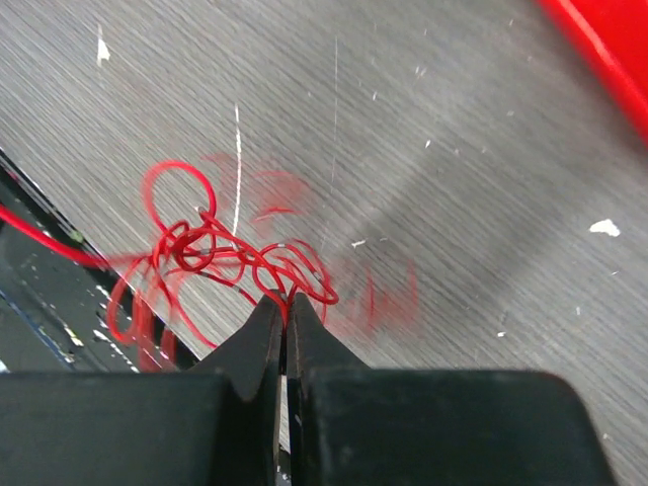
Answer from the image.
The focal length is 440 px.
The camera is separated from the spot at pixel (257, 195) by 24 centimeters.
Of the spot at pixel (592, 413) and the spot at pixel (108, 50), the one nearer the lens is the spot at pixel (592, 413).
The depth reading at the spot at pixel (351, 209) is 22 centimeters.
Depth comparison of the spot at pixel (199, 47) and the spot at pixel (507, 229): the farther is the spot at pixel (199, 47).
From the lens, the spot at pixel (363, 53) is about 21 centimeters away.
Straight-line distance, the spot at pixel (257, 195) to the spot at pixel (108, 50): 13 centimeters.
